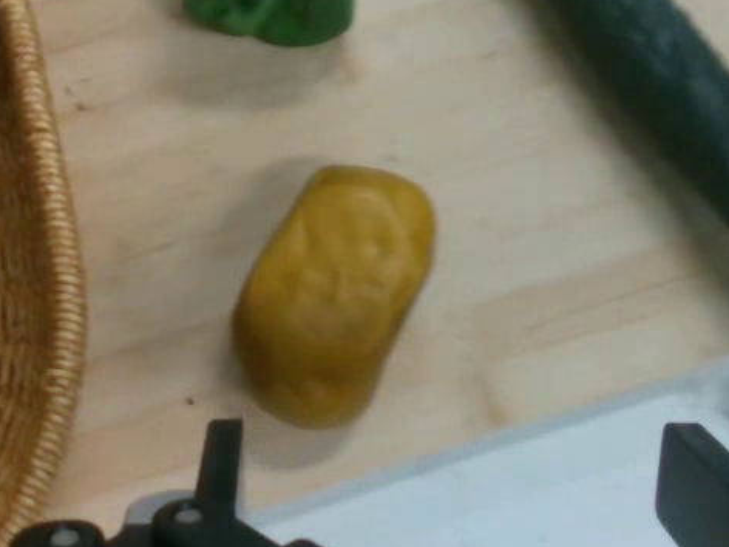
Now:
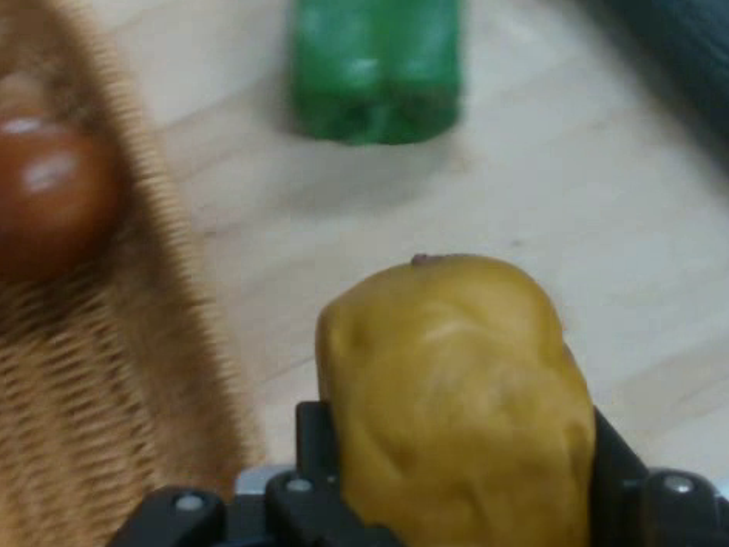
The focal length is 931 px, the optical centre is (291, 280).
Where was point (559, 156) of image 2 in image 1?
[444, 81]
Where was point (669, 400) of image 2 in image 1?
[519, 331]
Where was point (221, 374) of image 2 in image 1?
[49, 204]
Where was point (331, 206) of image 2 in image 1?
[210, 98]
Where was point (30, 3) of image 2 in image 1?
out of view
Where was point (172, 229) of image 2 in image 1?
[21, 50]
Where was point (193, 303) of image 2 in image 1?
[32, 128]
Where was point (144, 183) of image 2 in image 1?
[2, 4]
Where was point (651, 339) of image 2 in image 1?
[509, 269]
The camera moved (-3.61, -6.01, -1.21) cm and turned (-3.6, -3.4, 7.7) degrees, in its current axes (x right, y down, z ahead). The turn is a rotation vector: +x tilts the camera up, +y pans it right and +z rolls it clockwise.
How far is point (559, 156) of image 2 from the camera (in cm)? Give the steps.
Match in image 1: (444, 81)
Lens distortion: small
Without the rotation = (444, 81) rotated by (3.6, 3.4, -7.7) degrees = (471, -7)
Shift in y = -7 - 156 = -163 px
Pixels from centre = -7 - 280 = -287 px
Depth = (focal length × move down - pixels from centre × move ahead) / shift = (931 × (-6.01) - (-287) × (-1.21)) / (-163) = (-5595.31 - 347.27) / (-163) = -5942.58 / (-163) = 36.5 cm
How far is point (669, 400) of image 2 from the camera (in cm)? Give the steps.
Match in image 1: (519, 331)
Lens distortion: small
Without the rotation = (519, 331) rotated by (3.6, 3.4, -7.7) degrees = (579, 238)
Shift in y = 238 - 400 = -162 px
Pixels from centre = 238 - 280 = -42 px
Depth = (focal length × move down - pixels from centre × move ahead) / shift = (931 × (-6.01) - (-42) × (-1.21)) / (-162) = (-5595.31 - 50.82) / (-162) = -5646.13 / (-162) = 34.9 cm
